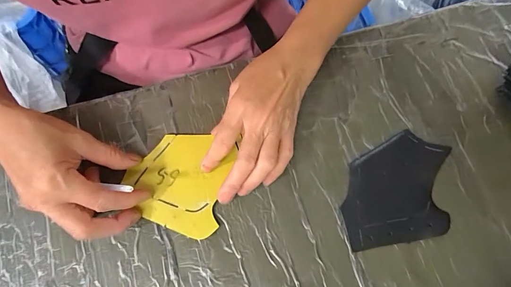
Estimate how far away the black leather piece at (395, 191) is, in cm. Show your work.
Endpoints: (405, 129), (405, 242)
Actual size ~ 11.5 cm
Size in pixels = 242 - 129 = 113 px
Focal length ~ 310 px
Distance from the camera = focal length * actual size / size in pixels = 310 * 11.5 / 113 = 31.5 cm
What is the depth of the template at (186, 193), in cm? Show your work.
Endpoints: (120, 182), (216, 221)
Actual size ~ 10.4 cm
Size in pixels = sqrt((216 - 120)**2 + (221 - 182)**2) = 104 px
Distance from the camera = focal length * actual size / size in pixels = 310 * 10.4 / 104 = 31.0 cm
